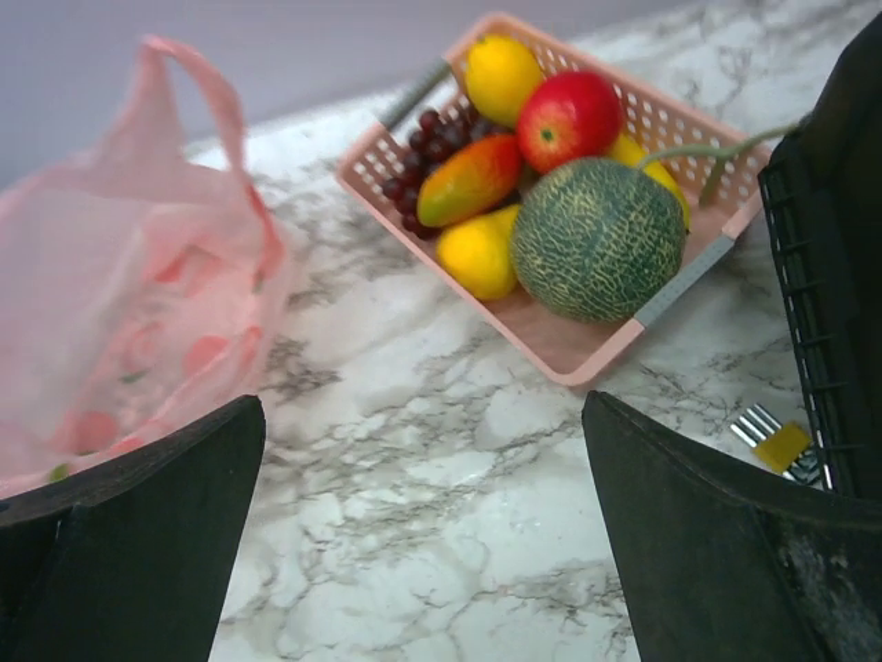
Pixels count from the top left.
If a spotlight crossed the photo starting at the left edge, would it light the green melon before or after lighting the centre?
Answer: after
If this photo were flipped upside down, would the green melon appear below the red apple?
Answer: no
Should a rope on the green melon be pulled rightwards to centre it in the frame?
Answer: no
